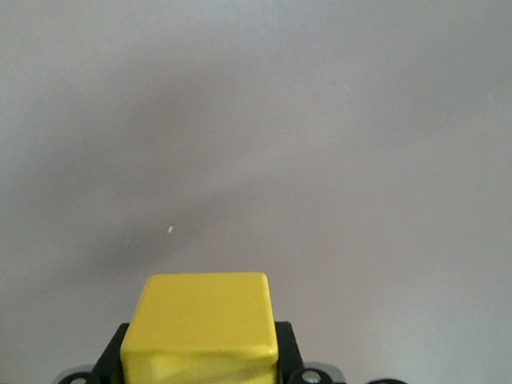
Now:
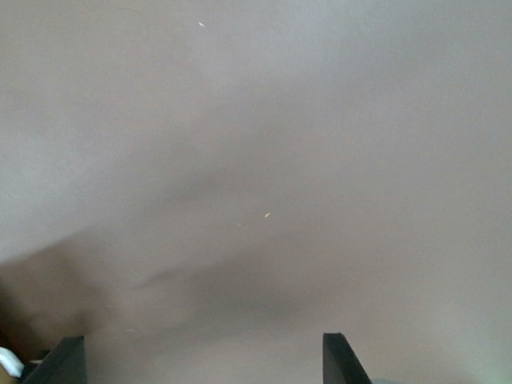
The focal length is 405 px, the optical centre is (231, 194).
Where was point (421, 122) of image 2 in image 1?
[399, 111]
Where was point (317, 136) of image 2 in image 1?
[244, 119]
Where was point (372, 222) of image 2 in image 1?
[315, 250]
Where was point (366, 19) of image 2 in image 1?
out of view
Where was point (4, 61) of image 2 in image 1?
out of view
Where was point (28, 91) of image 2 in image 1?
out of view
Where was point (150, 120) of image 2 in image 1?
out of view
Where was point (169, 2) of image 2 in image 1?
out of view
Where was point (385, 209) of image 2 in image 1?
[334, 232]
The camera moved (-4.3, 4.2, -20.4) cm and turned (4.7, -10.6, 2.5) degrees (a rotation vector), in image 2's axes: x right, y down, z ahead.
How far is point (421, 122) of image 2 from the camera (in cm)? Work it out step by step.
Same point in image 1: (399, 111)
Lens distortion: small
With the camera's turn undone = (399, 111) rotated by (-4.7, 10.6, -2.5) degrees = (488, 129)
Parallax in x = 488 - 421 = 67 px
Pixels from centre = 488 - 231 = 257 px
Depth = (focal length × move right - pixels from centre × move ahead) / parallax = (405 × (-4.3) - 257 × (-20.4)) / 67 = (-1741.5 - (-5242.8)) / 67 = 3501.3 / 67 = 52.3 cm
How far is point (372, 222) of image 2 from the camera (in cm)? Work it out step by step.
Same point in image 1: (315, 250)
Lens distortion: small
With the camera's turn undone = (315, 250) rotated by (-4.7, 10.6, -2.5) degrees = (403, 283)
Parallax in y = 283 - 222 = 61 px
Pixels from centre = 283 - 194 = 89 px
Depth = (focal length × move down - pixels from centre × move ahead) / parallax = (405 × 4.2 - 89 × (-20.4)) / 61 = (1701 - (-1815.6)) / 61 = 3516.6 / 61 = 57.6 cm
